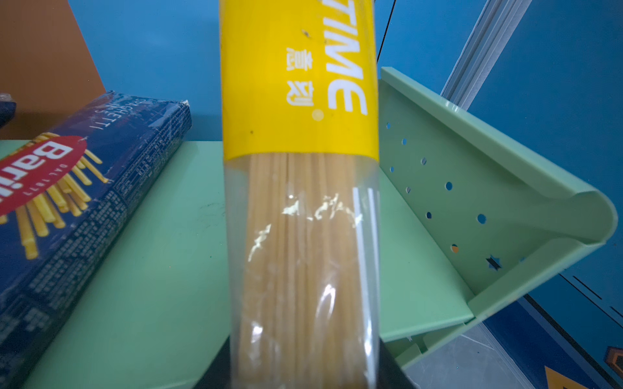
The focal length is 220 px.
[request] If this photo were rotated 360 degrees, which side would the dark blue Barilla pack at pixel <84, 202> be on, left or right?
A: left
B: right
[reply] A
[request] Suppose the dark blue Barilla pack at pixel <84, 202> and the yellow pack at pixel <299, 84> were shifted, keeping their distances from the camera, so it looked straight through both. Which would be at the back, the yellow pack at pixel <299, 84> or the dark blue Barilla pack at pixel <84, 202>?
A: the yellow pack
B: the dark blue Barilla pack
[reply] B
